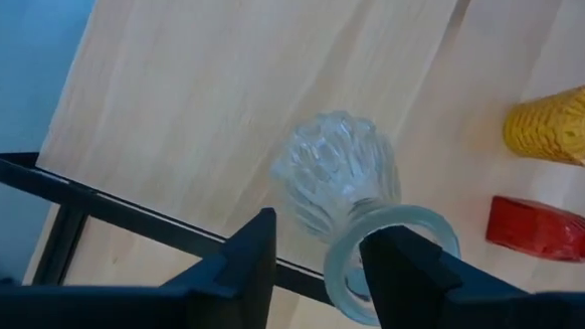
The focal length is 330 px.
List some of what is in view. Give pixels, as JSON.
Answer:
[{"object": "clear ribbed vase", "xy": [334, 171]}]

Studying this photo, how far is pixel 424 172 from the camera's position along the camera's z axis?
0.351m

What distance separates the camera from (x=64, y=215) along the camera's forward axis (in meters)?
0.311

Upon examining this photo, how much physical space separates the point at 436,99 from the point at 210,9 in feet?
0.846

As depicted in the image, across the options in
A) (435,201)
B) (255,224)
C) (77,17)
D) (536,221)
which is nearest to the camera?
(255,224)

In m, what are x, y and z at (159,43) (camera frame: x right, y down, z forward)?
(-0.076, -0.069, 0.183)

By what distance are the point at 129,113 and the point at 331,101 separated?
0.117 m

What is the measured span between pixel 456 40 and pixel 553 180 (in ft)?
0.618

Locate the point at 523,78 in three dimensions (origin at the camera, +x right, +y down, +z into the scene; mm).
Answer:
(248, -92, 351)

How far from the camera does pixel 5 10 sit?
1.066 meters

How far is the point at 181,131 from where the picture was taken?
0.613 ft

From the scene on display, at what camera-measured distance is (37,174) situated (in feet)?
0.514

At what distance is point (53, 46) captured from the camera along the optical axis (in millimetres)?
1080

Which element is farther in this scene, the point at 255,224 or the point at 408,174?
the point at 408,174

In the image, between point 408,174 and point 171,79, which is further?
point 408,174

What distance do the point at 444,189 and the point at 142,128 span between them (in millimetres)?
307

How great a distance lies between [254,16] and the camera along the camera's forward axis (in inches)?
7.36

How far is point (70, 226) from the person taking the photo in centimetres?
31.6
